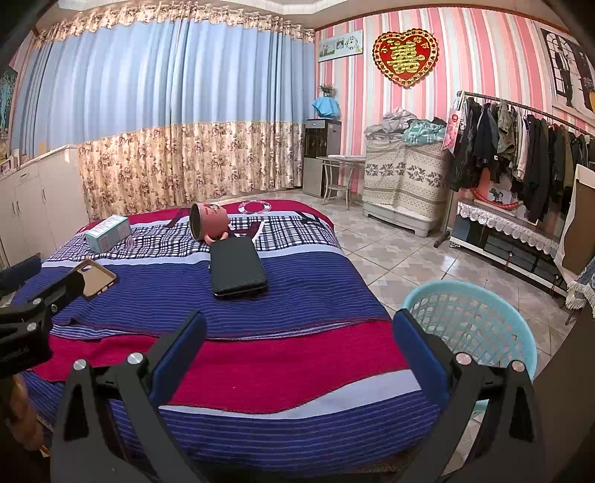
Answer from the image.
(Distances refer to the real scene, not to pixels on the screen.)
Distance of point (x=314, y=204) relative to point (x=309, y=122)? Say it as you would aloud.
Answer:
one hundred thirteen centimetres
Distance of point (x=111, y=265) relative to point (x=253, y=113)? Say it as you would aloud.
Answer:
two hundred sixty-four centimetres
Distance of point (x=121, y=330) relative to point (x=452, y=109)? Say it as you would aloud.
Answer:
two hundred thirteen centimetres
